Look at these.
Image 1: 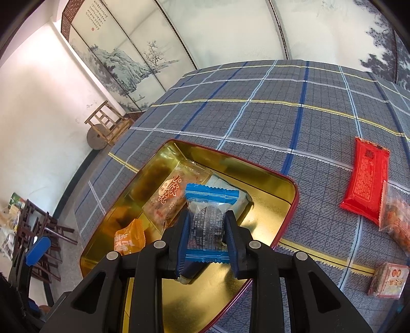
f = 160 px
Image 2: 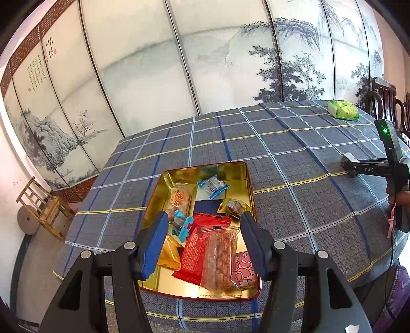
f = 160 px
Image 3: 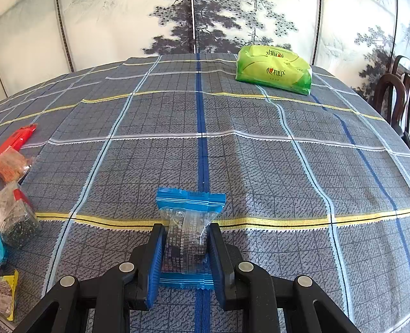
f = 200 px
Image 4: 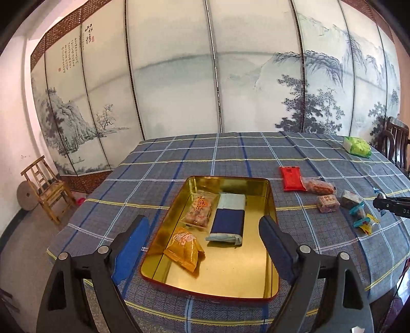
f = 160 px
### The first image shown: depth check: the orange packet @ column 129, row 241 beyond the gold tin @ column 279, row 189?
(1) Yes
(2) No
(1) Yes

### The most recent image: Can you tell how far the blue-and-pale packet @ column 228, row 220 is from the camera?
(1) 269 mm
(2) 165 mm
(1) 269 mm

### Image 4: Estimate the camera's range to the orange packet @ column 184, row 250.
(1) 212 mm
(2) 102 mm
(1) 212 mm

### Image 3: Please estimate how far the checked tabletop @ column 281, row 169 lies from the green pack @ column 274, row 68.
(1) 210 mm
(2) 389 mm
(1) 210 mm

